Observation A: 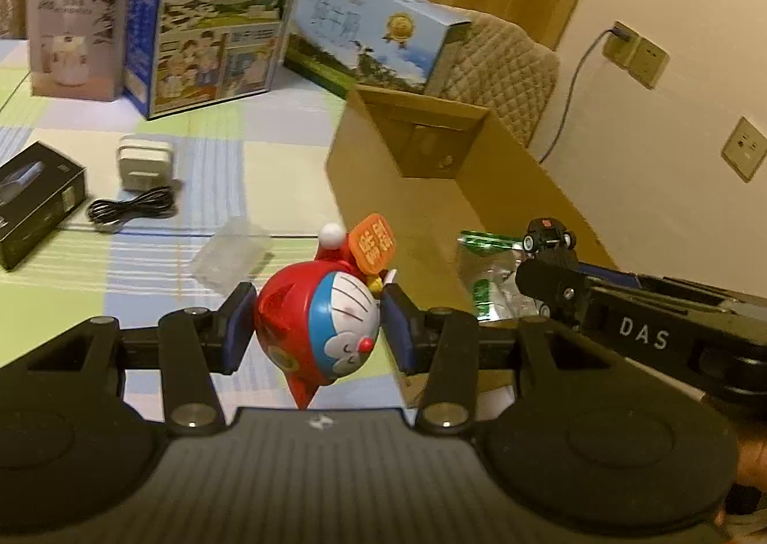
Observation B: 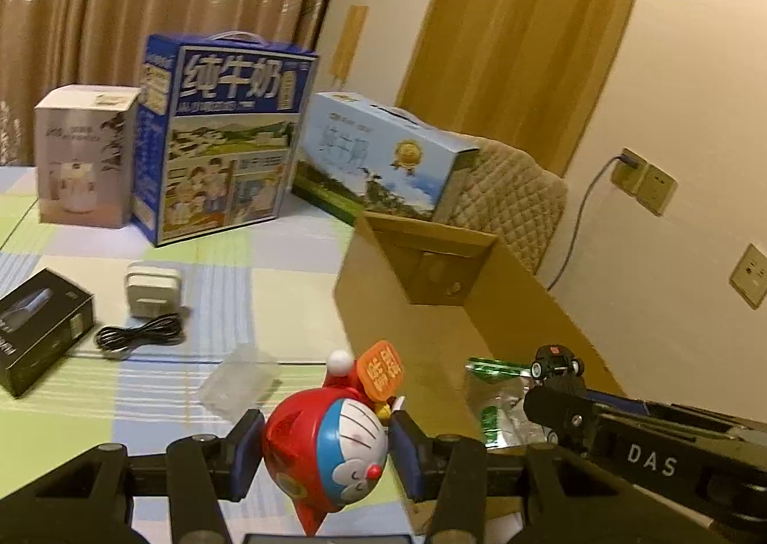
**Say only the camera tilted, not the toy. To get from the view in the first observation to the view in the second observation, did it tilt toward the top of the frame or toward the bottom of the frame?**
toward the top of the frame

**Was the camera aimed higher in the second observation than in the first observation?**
yes

